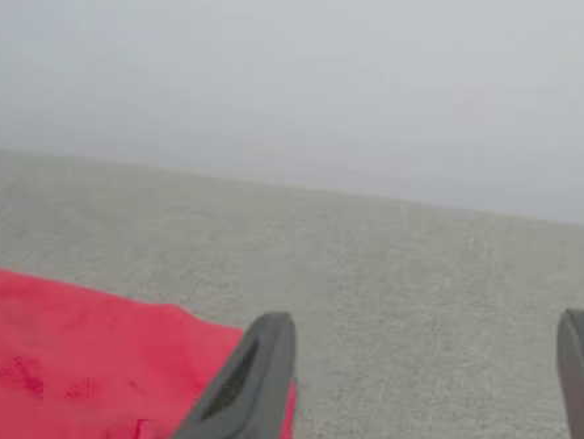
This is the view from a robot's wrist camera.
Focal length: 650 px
Between pixel (160, 187) and pixel (200, 54), the object deeper in the scene is pixel (200, 54).
